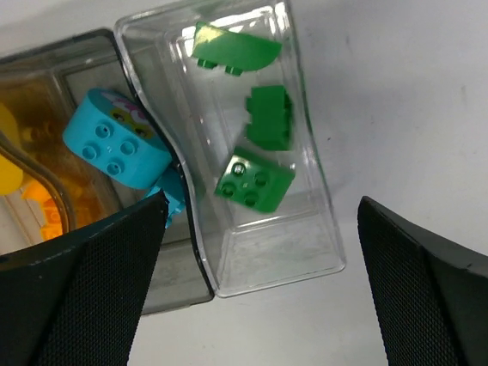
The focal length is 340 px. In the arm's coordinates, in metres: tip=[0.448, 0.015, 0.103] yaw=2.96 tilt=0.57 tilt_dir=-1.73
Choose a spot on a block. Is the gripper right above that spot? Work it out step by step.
Block: at (271, 118)
Spot straight below the gripper: (267, 153)
Offset right in the picture: about 0.002 m
Offset up in the picture: about 0.026 m
Picture right, in the arm's axes = (cos(yaw), sin(yaw)) = (cos(2.96), sin(2.96)) = (-0.984, 0.181)
Picture up, in the arm's axes = (-sin(yaw), cos(yaw)) = (-0.181, -0.984)
Move = offset right * picture right + offset up * picture up = 0.002 * (-0.984, 0.181) + 0.026 * (-0.181, -0.984) = (-0.007, -0.025) m
Target = tip + move = (0.448, 0.015) + (-0.007, -0.025) = (0.441, -0.010) m
Length of the move = sqrt((-0.007)^2 + (-0.025)^2) = 0.026 m
Lined up (within 0.02 m)? 0.026 >= 0.02, so no
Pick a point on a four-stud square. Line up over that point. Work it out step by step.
Four-stud square: at (253, 180)
Spot straight below the gripper: (267, 153)
Offset right in the picture: about -0.008 m
Offset up in the picture: about -0.017 m
Picture right, in the arm's axes = (cos(yaw), sin(yaw)) = (cos(2.96), sin(2.96)) = (-0.984, 0.181)
Picture up, in the arm's axes = (-sin(yaw), cos(yaw)) = (-0.181, -0.984)
Move = offset right * picture right + offset up * picture up = -0.008 * (-0.984, 0.181) + (-0.017) * (-0.181, -0.984) = (0.011, 0.015) m
Target = tip + move = (0.448, 0.015) + (0.011, 0.015) = (0.459, 0.030) m
Length of the move = sqrt(0.011^2 + 0.015^2) = 0.019 m
Already lined up (within 0.02 m)? 0.019 < 0.02, so yes
